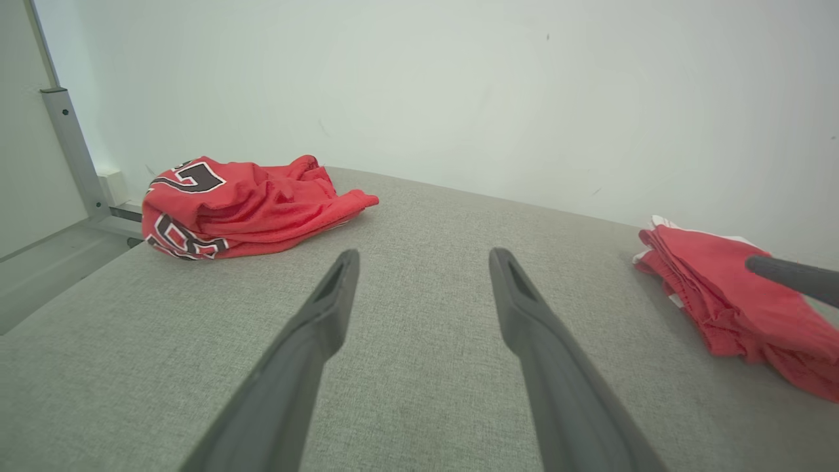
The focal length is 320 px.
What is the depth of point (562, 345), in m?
0.07
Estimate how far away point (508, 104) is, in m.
0.59
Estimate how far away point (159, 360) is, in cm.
20.4
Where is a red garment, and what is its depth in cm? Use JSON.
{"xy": [237, 208], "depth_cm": 27.5}
